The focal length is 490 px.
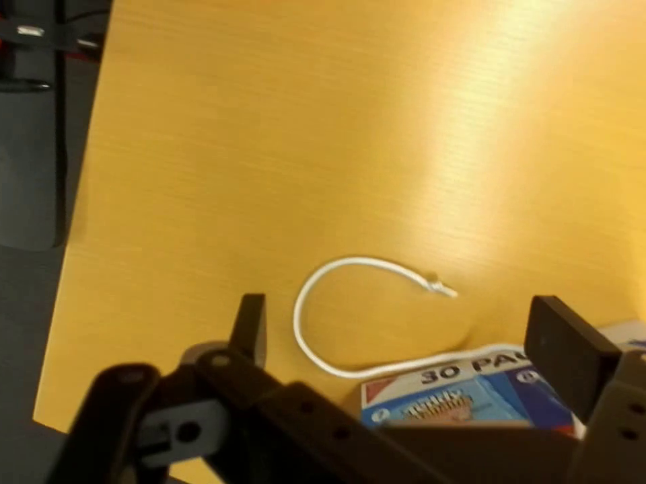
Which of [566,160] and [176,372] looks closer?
[176,372]

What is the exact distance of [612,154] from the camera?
0.38 m

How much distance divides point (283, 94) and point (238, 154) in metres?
0.06

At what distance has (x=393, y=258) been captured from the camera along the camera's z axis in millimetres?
420

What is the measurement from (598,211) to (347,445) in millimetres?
380

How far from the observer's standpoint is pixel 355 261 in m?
0.42

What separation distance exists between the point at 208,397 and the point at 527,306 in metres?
0.37

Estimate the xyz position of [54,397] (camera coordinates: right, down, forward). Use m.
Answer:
(-0.278, 0.161, 0.500)

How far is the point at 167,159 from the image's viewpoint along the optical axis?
420 mm

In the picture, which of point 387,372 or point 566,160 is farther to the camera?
point 387,372

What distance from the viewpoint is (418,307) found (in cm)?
43.0

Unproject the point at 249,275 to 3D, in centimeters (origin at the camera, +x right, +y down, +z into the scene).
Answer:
(-6.6, 3.1, 44.0)

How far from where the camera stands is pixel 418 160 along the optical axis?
397 millimetres

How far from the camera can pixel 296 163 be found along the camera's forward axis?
408 mm

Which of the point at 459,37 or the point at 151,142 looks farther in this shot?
the point at 151,142

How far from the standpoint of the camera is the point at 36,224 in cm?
44.0

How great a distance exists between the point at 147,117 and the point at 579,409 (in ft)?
1.26
